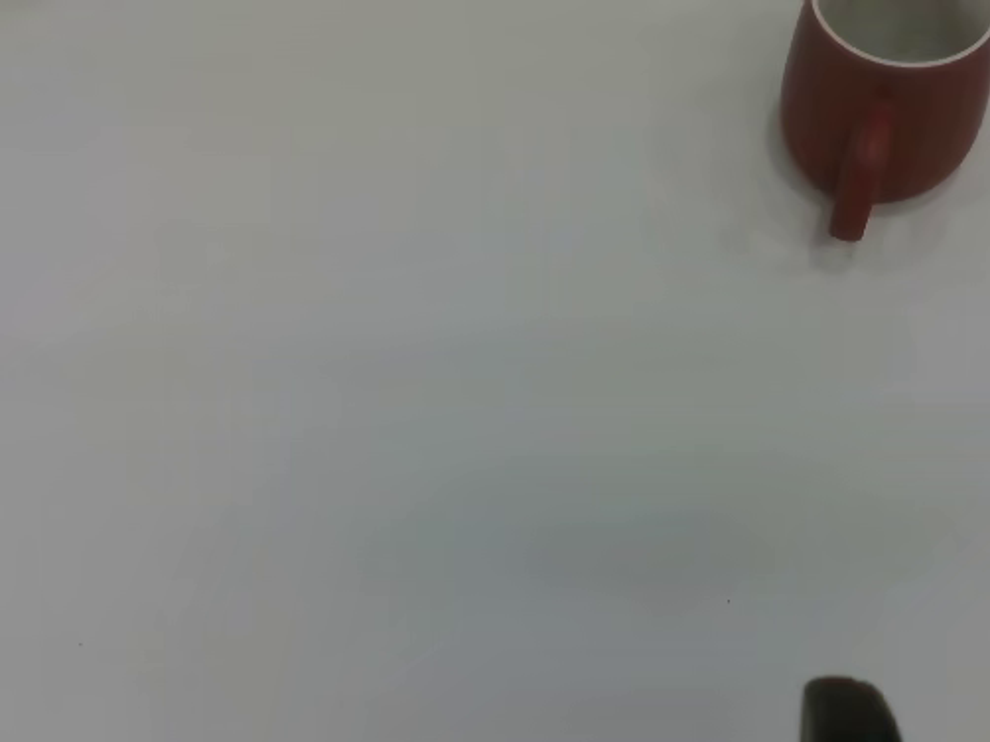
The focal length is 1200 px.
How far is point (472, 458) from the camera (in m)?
0.521
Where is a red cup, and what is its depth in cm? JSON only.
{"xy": [888, 77], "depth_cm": 50.5}
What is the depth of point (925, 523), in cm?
50.7
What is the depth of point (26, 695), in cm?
47.9
